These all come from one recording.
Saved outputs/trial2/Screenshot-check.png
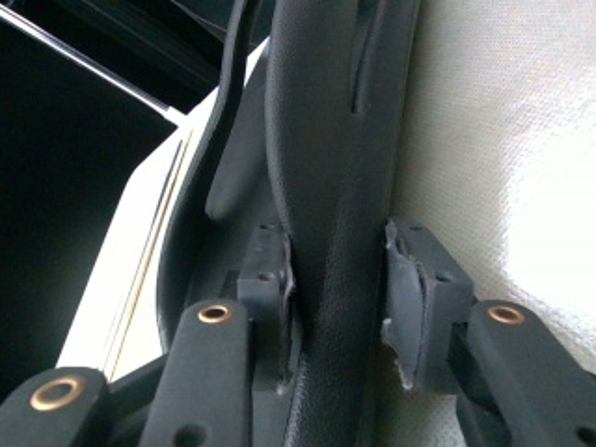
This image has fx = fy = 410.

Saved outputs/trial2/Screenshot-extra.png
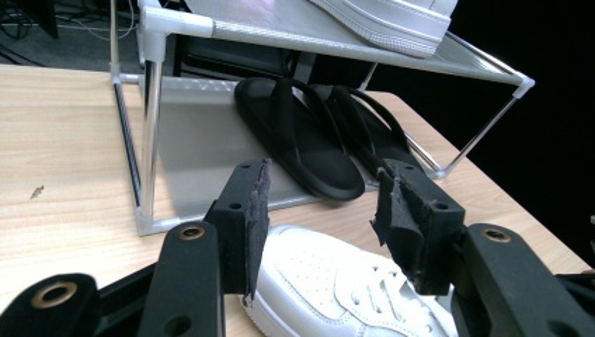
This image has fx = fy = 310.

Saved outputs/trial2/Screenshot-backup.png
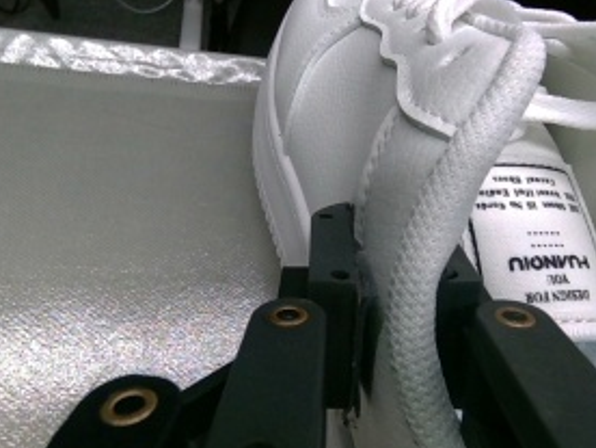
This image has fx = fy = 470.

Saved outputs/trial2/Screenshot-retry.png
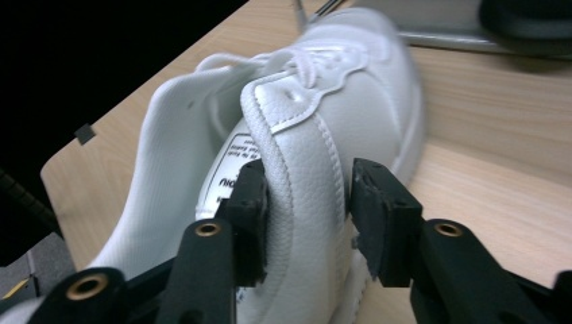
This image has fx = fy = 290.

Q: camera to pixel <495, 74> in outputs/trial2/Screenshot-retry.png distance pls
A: about 8.0 inches
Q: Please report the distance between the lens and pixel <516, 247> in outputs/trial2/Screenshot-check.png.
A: about 3.8 inches
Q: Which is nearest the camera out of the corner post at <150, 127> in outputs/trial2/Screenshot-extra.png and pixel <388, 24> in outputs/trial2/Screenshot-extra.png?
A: the corner post at <150, 127> in outputs/trial2/Screenshot-extra.png
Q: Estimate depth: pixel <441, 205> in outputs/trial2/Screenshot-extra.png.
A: about 3.1 inches
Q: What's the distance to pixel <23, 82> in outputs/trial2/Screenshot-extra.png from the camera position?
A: about 14.4 inches
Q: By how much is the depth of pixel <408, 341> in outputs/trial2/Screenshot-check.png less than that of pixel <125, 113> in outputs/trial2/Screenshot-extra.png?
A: 11.7 inches
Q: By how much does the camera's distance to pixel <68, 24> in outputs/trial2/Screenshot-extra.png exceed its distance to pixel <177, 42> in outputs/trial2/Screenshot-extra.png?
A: about 22.8 inches
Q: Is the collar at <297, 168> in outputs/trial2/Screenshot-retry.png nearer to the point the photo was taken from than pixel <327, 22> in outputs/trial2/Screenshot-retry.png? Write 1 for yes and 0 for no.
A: 1
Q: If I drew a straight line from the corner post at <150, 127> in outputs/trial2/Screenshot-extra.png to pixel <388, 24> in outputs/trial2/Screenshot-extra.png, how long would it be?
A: about 8.1 inches
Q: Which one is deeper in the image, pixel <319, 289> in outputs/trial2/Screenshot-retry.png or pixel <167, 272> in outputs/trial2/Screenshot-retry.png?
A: pixel <319, 289> in outputs/trial2/Screenshot-retry.png
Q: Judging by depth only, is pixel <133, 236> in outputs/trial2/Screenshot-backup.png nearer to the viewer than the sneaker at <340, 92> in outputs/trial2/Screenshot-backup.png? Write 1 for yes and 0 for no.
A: 0
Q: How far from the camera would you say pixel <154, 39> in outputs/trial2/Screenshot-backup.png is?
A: about 63.4 inches
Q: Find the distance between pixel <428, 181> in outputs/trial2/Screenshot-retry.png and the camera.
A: about 6.7 inches
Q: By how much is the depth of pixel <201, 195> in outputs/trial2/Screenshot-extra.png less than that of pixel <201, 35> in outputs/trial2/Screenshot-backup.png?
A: 51.6 inches
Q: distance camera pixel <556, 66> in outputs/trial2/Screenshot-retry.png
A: about 7.4 inches
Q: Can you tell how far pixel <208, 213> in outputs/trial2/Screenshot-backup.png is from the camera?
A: about 7.4 inches
